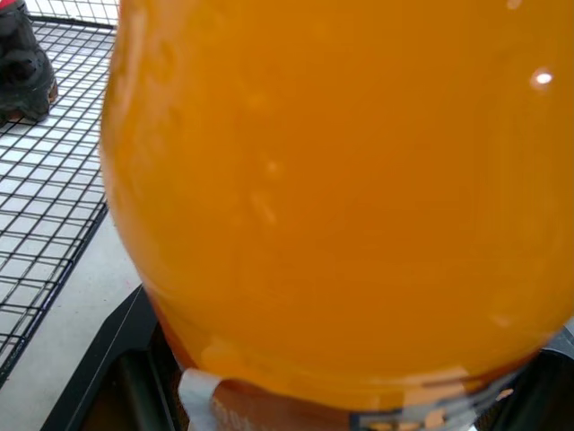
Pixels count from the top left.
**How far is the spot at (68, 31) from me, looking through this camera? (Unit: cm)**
32.1

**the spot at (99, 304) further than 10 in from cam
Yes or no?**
no

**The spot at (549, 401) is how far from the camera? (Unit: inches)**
2.4

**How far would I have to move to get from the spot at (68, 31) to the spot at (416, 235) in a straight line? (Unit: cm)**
39.0

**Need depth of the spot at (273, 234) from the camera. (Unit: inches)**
1.8

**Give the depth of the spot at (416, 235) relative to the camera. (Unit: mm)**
46

